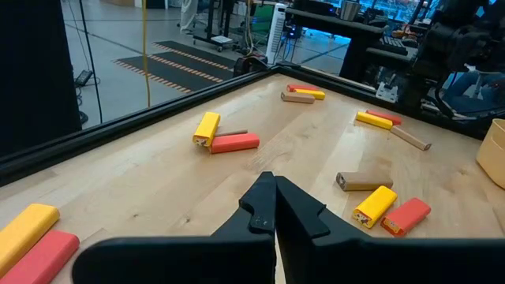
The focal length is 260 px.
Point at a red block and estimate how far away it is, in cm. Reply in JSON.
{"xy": [229, 143], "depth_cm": 36.8}
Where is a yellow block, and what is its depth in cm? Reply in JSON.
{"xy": [25, 229], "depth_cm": 20.2}
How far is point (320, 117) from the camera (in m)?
0.532
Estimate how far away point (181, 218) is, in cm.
25.7
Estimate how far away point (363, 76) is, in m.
1.204
